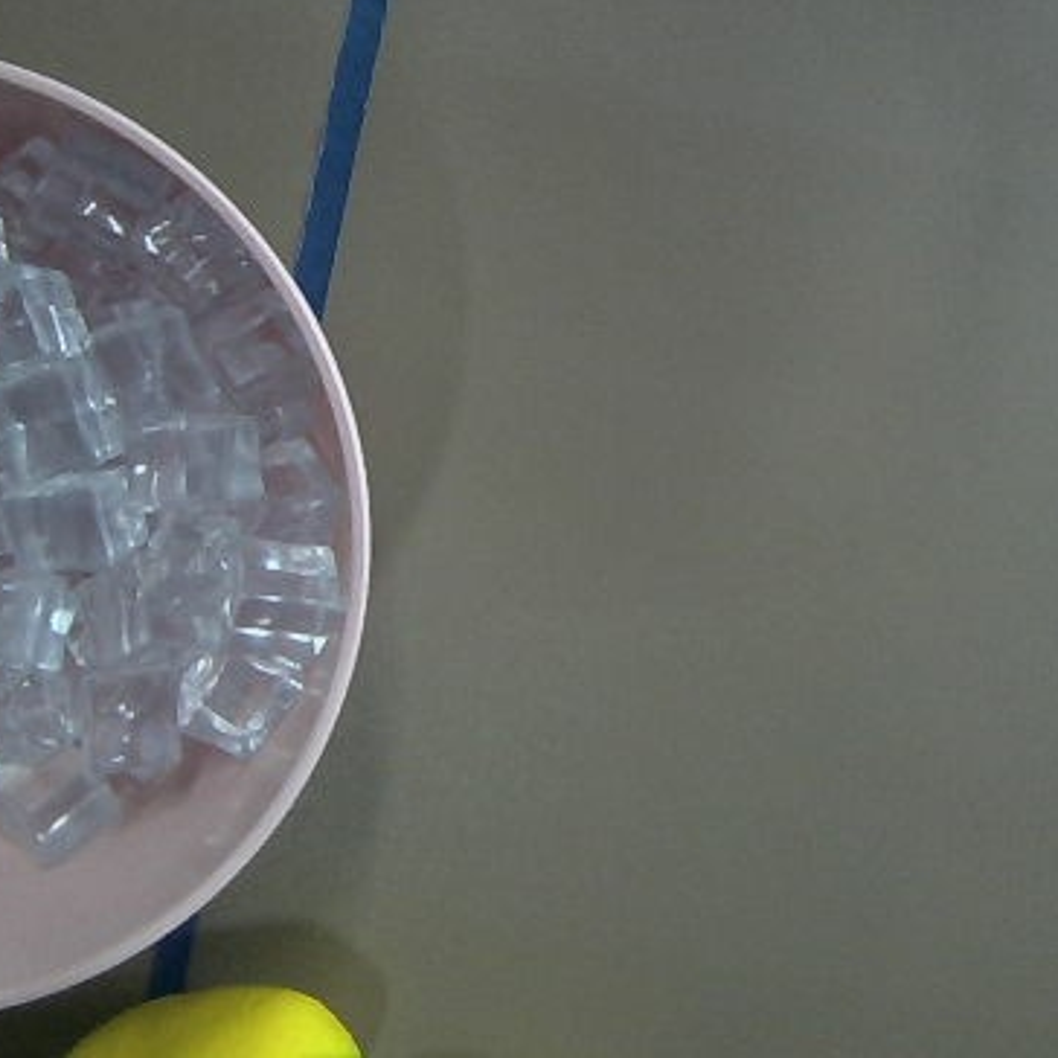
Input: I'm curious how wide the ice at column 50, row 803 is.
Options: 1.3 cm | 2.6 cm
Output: 2.6 cm
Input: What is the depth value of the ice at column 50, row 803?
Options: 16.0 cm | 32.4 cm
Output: 32.4 cm
